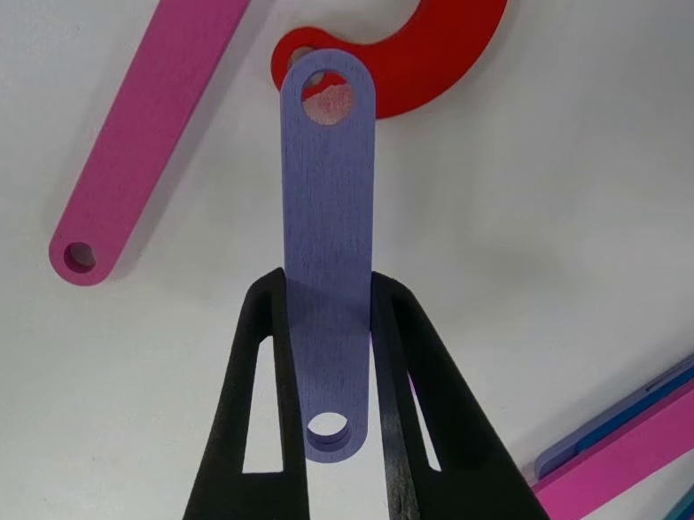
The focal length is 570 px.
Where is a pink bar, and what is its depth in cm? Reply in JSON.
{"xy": [201, 32], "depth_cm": 13.7}
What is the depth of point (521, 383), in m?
0.181
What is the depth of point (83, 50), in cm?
14.4
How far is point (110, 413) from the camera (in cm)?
18.3
